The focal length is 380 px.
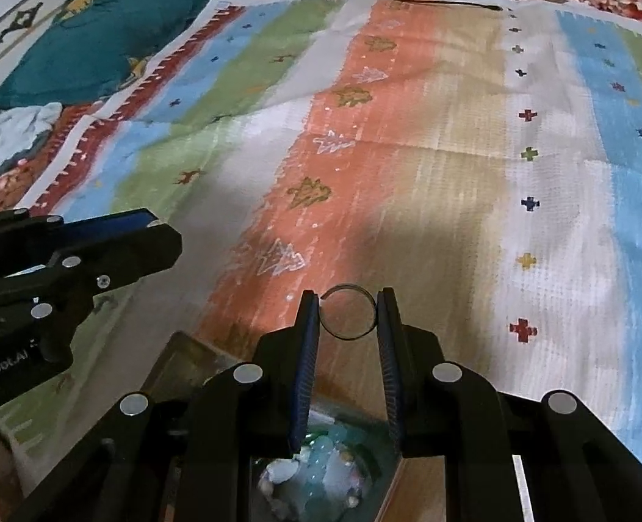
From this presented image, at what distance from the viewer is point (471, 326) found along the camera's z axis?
23.2cm

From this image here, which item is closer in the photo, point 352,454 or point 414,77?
point 352,454

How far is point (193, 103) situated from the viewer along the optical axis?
45.9 cm

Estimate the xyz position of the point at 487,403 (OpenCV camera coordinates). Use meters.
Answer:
(0.034, 0.031, 0.069)

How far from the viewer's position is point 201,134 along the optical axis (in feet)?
1.274

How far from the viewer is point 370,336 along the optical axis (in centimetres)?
24.8

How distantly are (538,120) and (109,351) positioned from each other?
446 millimetres

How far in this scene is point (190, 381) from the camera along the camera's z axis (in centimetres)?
21.9

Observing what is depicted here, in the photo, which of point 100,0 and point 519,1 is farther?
point 100,0

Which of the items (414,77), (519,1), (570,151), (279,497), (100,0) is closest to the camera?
(279,497)

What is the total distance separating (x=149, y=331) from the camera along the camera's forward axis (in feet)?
0.907

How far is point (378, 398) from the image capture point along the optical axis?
0.225m

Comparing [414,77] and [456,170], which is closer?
[456,170]

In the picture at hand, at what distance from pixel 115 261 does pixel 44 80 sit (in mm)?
726

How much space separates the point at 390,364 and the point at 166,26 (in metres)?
0.781

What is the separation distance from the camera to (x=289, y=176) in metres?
0.343

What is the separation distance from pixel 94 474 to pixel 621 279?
314 mm

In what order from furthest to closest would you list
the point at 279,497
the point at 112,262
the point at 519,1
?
the point at 519,1 → the point at 279,497 → the point at 112,262

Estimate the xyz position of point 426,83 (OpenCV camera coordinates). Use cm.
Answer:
(11.6, -19.5, 37.2)

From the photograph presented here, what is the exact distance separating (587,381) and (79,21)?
98.7 cm

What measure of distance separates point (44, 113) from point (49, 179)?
0.759ft

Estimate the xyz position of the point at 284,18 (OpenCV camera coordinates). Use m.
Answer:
(-0.072, -0.420, 0.556)

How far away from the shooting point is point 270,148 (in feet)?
1.217
